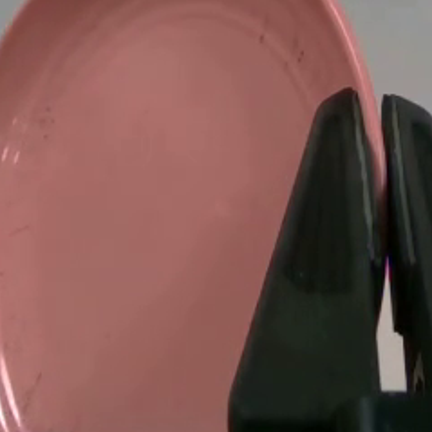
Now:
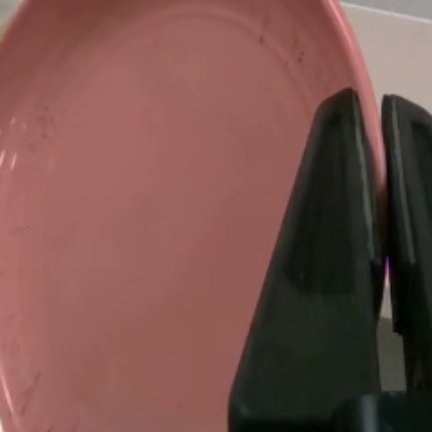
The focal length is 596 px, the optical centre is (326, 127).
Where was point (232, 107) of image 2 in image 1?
moved
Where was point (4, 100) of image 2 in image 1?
moved
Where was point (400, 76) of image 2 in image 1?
hidden
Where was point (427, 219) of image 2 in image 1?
on the gripper
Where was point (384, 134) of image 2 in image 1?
on the gripper
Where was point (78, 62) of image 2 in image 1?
moved
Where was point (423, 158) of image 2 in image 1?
on the gripper
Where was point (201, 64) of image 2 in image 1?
moved
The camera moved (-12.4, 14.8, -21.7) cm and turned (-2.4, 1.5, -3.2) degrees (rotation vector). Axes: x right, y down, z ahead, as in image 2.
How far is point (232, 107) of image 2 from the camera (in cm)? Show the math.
Match in image 1: it moved, so can't triangulate
Depth ≈ 16.8 cm
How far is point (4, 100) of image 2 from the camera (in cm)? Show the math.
Match in image 1: it moved, so can't triangulate
Depth ≈ 20.6 cm
